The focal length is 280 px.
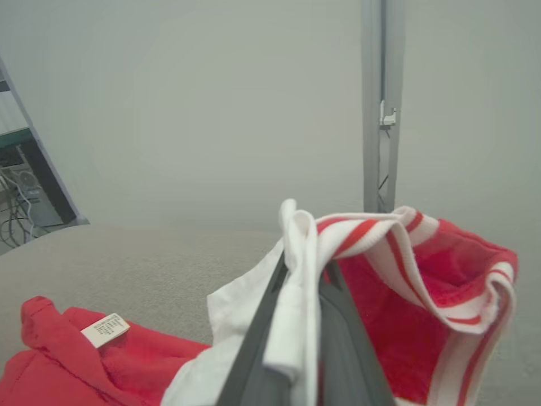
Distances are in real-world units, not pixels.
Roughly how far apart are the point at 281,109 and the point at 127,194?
1.879 feet

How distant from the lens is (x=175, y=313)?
0.309 meters

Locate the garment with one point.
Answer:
(421, 293)

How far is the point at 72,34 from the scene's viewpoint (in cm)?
75.6

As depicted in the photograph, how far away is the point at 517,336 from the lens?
7.82 inches

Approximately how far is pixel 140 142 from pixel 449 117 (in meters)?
0.763

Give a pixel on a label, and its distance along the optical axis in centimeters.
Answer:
(106, 329), 27.2 centimeters

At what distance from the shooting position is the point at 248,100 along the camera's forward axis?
66.3 centimetres

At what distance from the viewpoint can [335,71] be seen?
0.574 metres

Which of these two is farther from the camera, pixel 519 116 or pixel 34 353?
pixel 519 116

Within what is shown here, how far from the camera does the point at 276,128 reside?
663mm

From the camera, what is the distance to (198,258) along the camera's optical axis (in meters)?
0.407

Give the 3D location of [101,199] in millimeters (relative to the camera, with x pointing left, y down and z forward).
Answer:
(545, -10, 964)

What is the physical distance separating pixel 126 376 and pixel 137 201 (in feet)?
2.481

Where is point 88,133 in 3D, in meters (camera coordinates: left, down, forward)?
(0.521, -0.198, 0.869)

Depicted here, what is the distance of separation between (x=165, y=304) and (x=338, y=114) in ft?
1.610

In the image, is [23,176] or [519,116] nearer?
[519,116]

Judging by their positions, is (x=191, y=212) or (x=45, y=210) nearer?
(x=191, y=212)

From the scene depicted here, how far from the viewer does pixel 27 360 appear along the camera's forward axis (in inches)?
10.17
